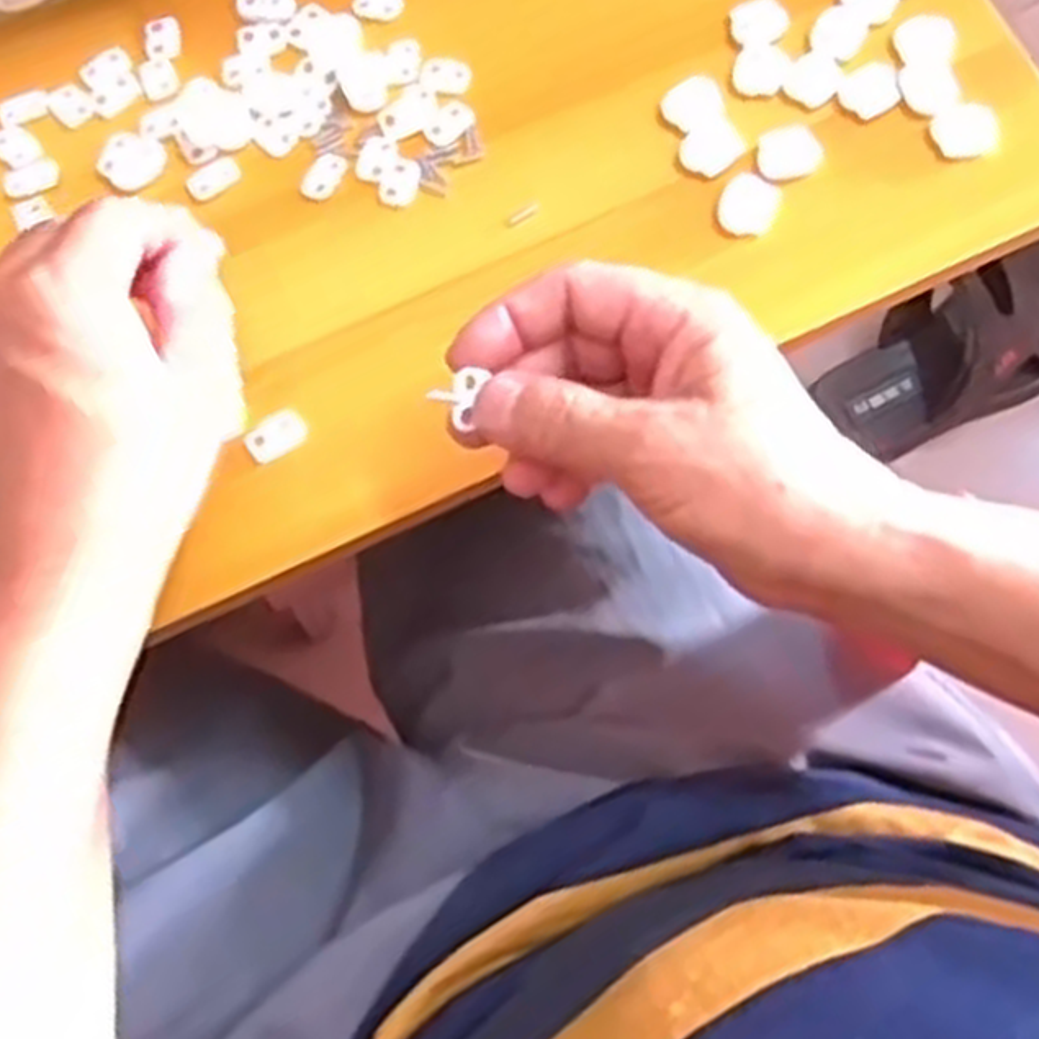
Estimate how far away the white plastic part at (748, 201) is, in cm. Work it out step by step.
Edges: (747, 171), (747, 238)
Actual size ≈ 2.5 cm
Apparent size = 238 - 171 = 67 px
Focal length ≈ 1260 px
Depth = focal length * actual size / apparent size = 1260 * 2.5 / 67 = 47.0 cm
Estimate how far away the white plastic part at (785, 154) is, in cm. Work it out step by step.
Edges: (755, 154), (823, 154)
Actual size ≈ 2.6 cm
Apparent size = 823 - 755 = 68 px
Depth = focal length * actual size / apparent size = 1260 * 2.6 / 68 = 48.2 cm
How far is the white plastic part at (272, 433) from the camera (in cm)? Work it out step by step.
Edges: (249, 455), (303, 418)
Actual size ≈ 2.3 cm
Apparent size = sqrt((303 - 249)^2 + (455 - 418)^2) = 65 px
Depth = focal length * actual size / apparent size = 1260 * 2.3 / 65 = 44.6 cm
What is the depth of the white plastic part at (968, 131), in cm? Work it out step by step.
Edges: (927, 130), (1000, 130)
Actual size ≈ 2.7 cm
Apparent size = 1000 - 927 = 73 px
Depth = focal length * actual size / apparent size = 1260 * 2.7 / 73 = 46.6 cm
